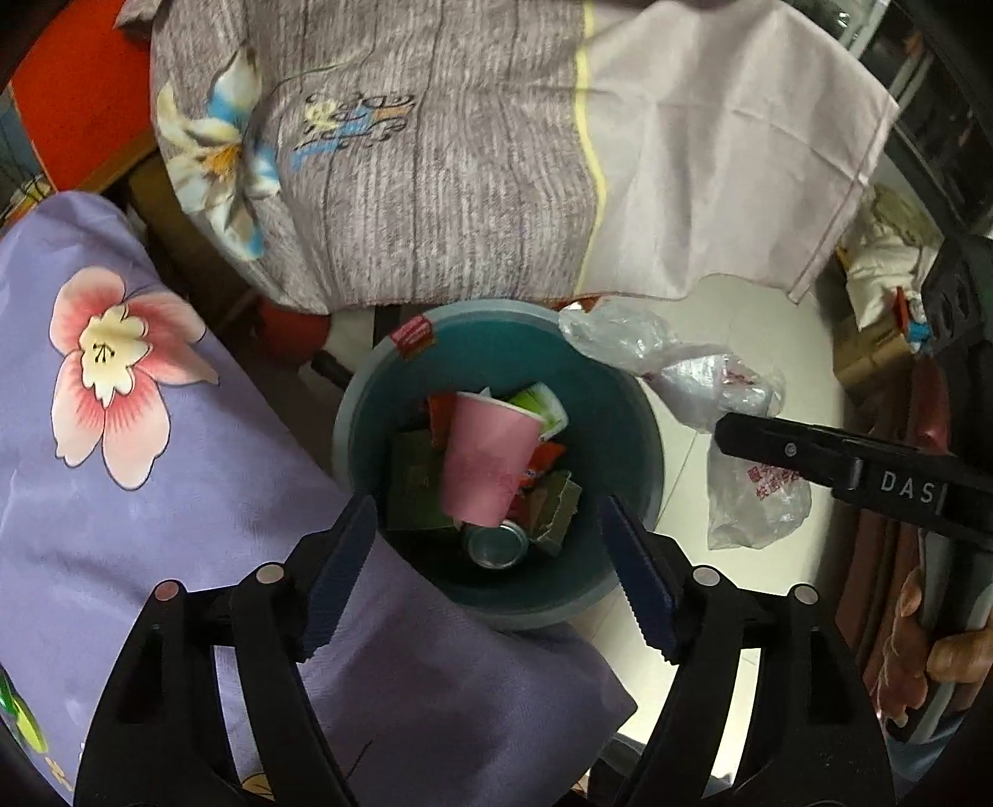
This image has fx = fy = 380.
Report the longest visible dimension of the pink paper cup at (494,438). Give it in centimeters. 9.8
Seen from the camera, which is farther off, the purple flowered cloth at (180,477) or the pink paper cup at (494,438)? pink paper cup
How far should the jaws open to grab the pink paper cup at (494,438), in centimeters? 6.2
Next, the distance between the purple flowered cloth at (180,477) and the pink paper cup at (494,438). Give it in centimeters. 21.4
